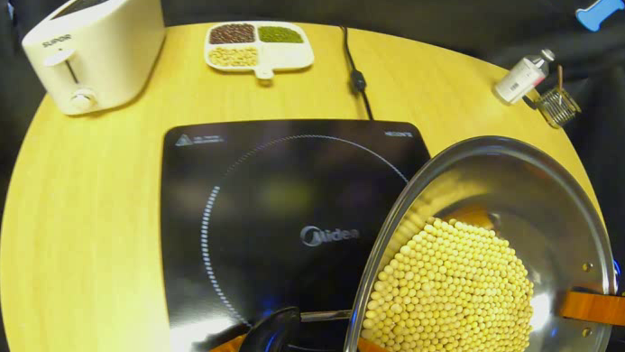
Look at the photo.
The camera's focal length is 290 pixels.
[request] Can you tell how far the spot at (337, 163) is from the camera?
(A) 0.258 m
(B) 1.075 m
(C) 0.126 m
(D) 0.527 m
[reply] A
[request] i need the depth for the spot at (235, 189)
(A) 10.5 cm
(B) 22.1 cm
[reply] B
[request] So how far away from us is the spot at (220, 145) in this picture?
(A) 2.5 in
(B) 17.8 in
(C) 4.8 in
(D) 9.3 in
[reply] D
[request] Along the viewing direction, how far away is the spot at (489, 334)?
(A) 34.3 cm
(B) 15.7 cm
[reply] B
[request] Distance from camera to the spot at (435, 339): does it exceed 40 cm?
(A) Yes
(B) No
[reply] B
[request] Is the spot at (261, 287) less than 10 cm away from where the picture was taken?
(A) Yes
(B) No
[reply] B
